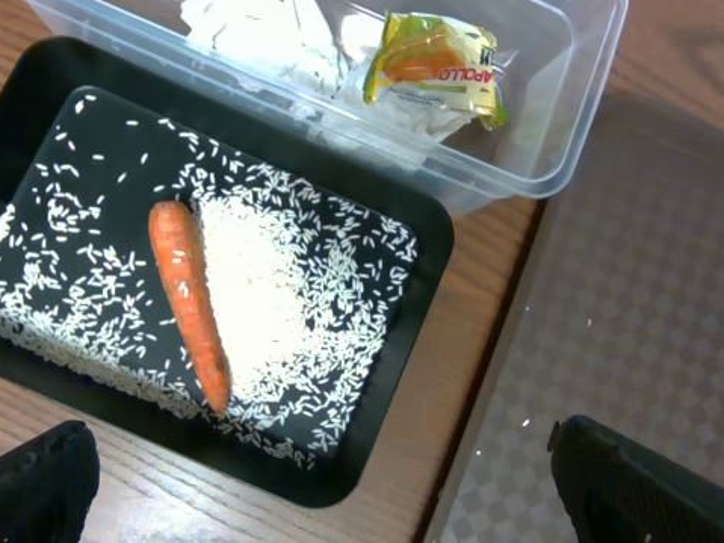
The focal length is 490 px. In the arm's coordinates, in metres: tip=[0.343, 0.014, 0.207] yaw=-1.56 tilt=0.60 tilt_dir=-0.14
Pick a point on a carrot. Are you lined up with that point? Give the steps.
Carrot: pixel (174, 235)
Where the gripper would land if lowered vertically: (282, 373)
Offset right in the image ≈ -0.064 m
Offset up in the image ≈ 0.081 m
Image right, in the arm's axes = (cos(yaw), sin(yaw)) = (cos(-1.56), sin(-1.56)) = (0.011, -1.000)
Image up, in the arm's axes = (-sin(yaw), cos(yaw)) = (1.000, 0.011)
Move = offset right × image right + offset up × image up = -0.064 × (0.011, -1.000) + 0.081 × (1.000, 0.011) = (0.080, 0.065) m
Goal = tip + move = (0.343, 0.014) + (0.080, 0.065) = (0.423, 0.079) m
Length of the move = √(0.080² + 0.065²) = 0.103 m
Lined up (within 0.02 m)? 0.103 ≥ 0.02, so no
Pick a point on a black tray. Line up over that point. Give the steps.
Black tray: pixel (64, 65)
Where the gripper would land if lowered vertically: (282, 373)
Offset right in the image ≈ -0.137 m
Offset up in the image ≈ 0.185 m
Image right, in the arm's axes = (cos(yaw), sin(yaw)) = (cos(-1.56), sin(-1.56)) = (0.011, -1.000)
Image up, in the arm's axes = (-sin(yaw), cos(yaw)) = (1.000, 0.011)
Move = offset right × image right + offset up × image up = -0.137 × (0.011, -1.000) + 0.185 × (1.000, 0.011) = (0.183, 0.139) m
Goal = tip + move = (0.343, 0.014) + (0.183, 0.139) = (0.526, 0.153) m
Length of the move = √(0.183² + 0.139²) = 0.230 m
Already lined up (within 0.02 m)? 0.230 ≥ 0.02, so no
